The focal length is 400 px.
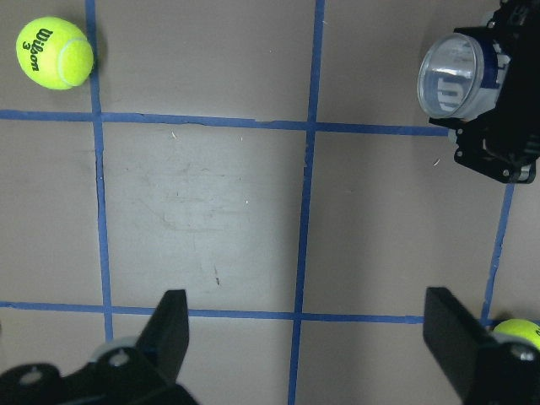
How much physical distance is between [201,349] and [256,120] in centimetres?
30.2

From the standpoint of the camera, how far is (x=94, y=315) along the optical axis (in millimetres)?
498

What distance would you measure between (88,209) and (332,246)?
293 mm

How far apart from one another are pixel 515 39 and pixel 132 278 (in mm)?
458

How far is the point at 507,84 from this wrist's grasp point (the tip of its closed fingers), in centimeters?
23.1

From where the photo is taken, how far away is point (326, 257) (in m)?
0.483

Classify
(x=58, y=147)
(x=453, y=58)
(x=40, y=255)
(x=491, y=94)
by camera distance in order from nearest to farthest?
(x=491, y=94)
(x=453, y=58)
(x=58, y=147)
(x=40, y=255)

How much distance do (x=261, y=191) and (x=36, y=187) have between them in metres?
0.261

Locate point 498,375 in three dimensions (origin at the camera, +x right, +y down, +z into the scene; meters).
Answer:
(0.051, 0.040, 0.090)

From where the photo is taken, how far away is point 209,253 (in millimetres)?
480

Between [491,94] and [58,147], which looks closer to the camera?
[491,94]

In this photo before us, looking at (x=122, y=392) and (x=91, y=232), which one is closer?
(x=122, y=392)

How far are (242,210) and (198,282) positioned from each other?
0.354 ft

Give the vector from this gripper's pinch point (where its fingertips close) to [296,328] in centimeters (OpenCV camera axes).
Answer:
(1.4, 12.5, 34.7)

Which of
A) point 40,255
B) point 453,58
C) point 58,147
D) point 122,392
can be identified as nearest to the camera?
point 122,392

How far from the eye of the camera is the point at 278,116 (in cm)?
44.1

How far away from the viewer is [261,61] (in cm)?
42.6

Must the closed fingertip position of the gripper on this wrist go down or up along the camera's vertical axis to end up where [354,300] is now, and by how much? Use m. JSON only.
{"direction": "down", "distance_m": 0.087}

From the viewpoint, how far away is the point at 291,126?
0.444 meters

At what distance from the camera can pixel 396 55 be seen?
426 mm

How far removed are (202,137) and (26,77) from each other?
0.199 meters

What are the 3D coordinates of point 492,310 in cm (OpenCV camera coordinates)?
(27.6, 14.0, 50.4)

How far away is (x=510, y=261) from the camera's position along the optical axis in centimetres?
48.8

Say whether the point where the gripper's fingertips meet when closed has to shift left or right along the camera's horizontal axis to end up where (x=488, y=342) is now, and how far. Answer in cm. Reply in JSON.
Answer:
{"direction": "right", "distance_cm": 4.6}

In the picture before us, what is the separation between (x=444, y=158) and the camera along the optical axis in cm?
45.5

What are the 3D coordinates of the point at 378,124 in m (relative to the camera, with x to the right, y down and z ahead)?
(0.114, -0.086, 0.444)
